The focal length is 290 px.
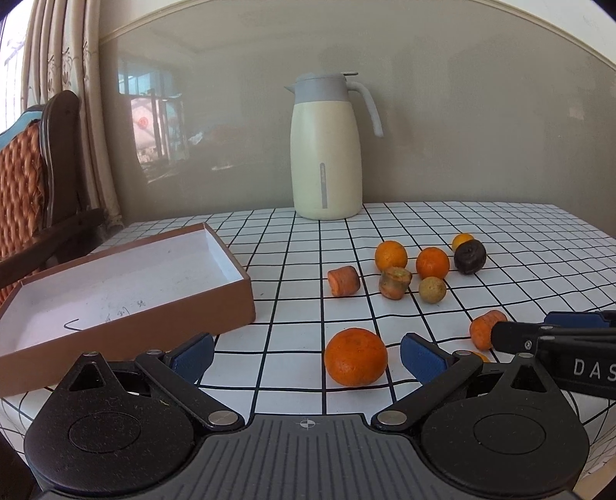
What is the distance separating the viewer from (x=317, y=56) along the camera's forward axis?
0.49m

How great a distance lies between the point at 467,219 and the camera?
0.48 metres

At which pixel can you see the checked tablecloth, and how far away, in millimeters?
(501, 230), 426 millimeters

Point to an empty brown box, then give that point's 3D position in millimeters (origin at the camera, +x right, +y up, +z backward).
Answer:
(116, 284), at (-269, -26, -338)

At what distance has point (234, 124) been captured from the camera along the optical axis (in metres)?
0.57

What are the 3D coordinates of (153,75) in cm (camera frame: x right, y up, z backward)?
(-37.2, 45.9, -50.7)

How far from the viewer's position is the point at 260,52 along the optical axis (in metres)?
0.49

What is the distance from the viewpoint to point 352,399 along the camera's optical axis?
0.18 meters

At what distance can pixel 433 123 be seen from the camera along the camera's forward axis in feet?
1.78

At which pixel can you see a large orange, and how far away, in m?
(355, 362), 0.173 m

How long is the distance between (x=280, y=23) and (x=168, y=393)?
0.69 meters

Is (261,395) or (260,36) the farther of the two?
(260,36)

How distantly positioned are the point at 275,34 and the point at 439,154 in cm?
45.7

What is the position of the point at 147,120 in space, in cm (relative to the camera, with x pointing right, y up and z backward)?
(-39.2, 35.4, -55.8)

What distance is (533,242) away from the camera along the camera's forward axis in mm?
373

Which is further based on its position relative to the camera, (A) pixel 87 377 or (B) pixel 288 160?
(B) pixel 288 160

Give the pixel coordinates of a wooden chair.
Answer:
[35, 184]

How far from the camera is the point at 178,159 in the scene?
1.977 ft

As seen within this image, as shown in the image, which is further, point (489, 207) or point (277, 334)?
point (489, 207)

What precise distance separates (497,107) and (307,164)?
50.7 cm

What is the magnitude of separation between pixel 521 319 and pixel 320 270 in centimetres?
23.6

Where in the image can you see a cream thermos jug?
[325,147]
